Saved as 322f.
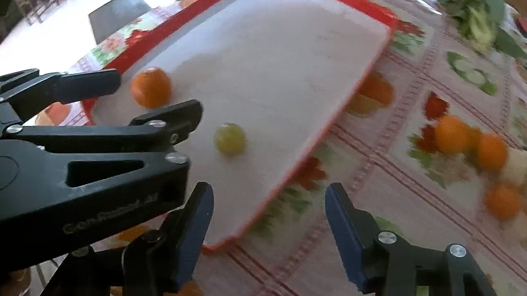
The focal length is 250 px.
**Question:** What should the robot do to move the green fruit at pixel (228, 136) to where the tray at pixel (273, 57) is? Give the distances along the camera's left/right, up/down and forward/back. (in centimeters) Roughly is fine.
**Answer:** right 3; up 7; forward 7

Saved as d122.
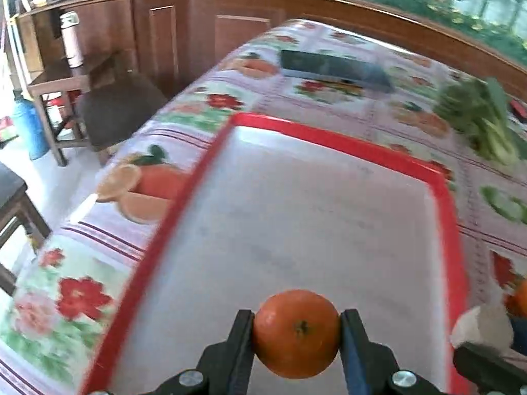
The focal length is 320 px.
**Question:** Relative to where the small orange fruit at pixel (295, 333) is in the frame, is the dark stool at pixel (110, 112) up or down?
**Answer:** up

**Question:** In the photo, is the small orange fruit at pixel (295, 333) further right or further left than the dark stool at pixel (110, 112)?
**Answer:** right

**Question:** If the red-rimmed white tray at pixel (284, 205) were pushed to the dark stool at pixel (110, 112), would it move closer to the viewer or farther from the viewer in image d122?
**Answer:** farther

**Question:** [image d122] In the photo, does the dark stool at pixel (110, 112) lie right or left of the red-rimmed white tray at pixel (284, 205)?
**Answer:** left

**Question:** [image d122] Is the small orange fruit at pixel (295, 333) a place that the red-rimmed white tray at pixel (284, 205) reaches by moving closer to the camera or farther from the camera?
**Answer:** closer

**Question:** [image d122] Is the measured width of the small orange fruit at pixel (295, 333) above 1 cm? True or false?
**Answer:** true

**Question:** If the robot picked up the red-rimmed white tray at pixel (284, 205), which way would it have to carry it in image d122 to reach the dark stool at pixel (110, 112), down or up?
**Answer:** up

